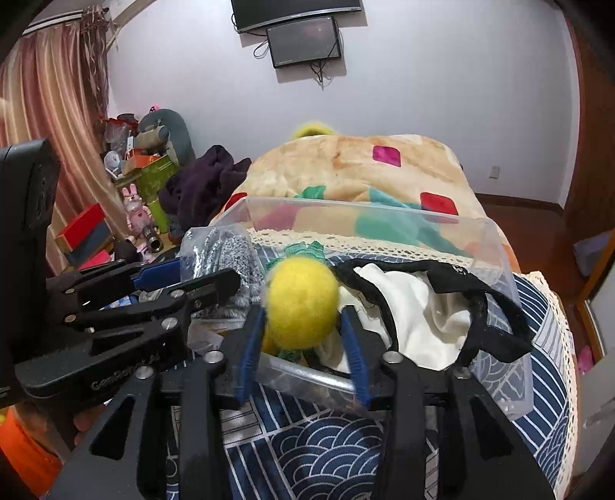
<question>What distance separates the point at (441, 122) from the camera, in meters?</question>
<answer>1.085 m, roughly.</answer>
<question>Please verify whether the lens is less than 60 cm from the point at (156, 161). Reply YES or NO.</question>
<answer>NO</answer>
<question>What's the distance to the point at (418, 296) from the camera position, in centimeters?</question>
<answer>12.0 cm, roughly.</answer>
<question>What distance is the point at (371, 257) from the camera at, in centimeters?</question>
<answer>That's 25.0 cm.</answer>
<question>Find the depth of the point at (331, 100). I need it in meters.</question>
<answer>Approximately 1.180 m.</answer>
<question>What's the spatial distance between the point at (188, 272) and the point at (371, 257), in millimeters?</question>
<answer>It comes to 182 mm.</answer>
